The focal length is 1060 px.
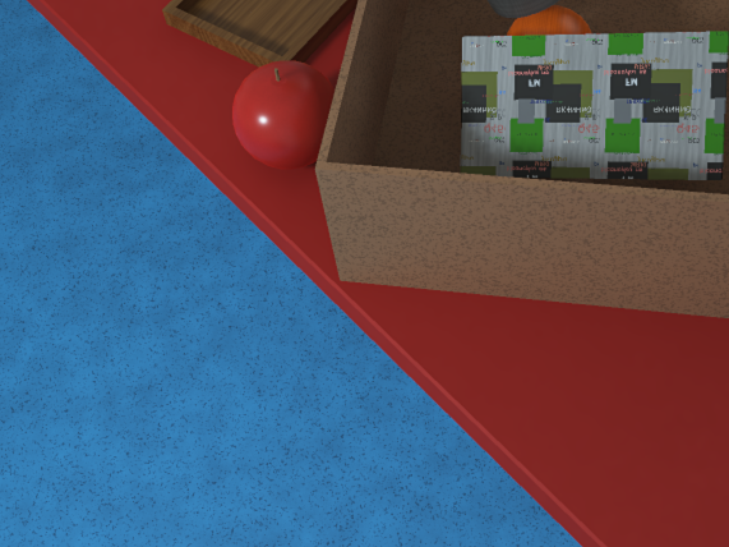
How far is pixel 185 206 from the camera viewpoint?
186.8 cm

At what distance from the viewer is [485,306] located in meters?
0.70

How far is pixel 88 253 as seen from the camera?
1832 mm

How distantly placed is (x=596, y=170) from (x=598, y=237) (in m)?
0.08

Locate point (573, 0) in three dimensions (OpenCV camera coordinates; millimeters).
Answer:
(166, -216, 840)

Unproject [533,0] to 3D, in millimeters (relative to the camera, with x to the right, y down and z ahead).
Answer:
(116, -188, 733)

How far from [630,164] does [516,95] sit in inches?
3.42

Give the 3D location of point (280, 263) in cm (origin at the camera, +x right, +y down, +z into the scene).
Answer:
(-14.0, -1.6, 178.0)

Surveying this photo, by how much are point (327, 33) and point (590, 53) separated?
24.5cm

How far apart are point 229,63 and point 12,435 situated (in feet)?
3.31

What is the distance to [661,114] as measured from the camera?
2.205 ft

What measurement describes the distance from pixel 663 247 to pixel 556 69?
0.14m

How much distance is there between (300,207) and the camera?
2.488 feet

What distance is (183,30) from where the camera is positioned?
0.87m

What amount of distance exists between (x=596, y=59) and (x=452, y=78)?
0.498 ft

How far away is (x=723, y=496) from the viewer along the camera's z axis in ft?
2.00

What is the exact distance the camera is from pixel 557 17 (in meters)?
0.73

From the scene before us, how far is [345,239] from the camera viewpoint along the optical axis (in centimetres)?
67.8
